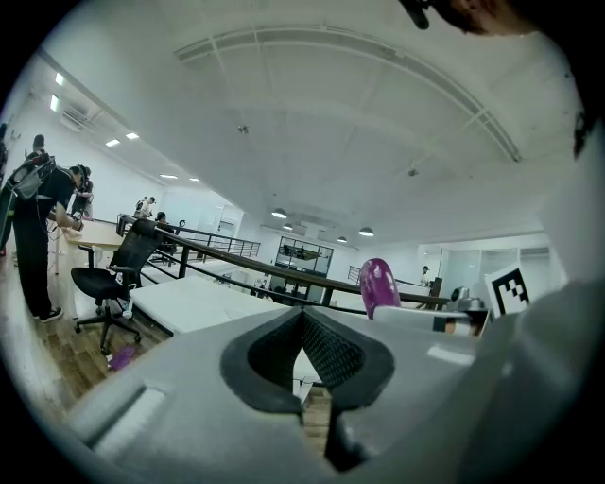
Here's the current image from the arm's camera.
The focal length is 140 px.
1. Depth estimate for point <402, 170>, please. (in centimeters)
280.8 cm
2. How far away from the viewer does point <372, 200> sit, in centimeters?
442.4 cm
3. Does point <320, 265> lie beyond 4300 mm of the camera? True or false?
True
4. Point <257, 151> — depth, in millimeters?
3501 mm
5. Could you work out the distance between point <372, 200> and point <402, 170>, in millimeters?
1652 mm
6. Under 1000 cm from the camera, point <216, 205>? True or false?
True
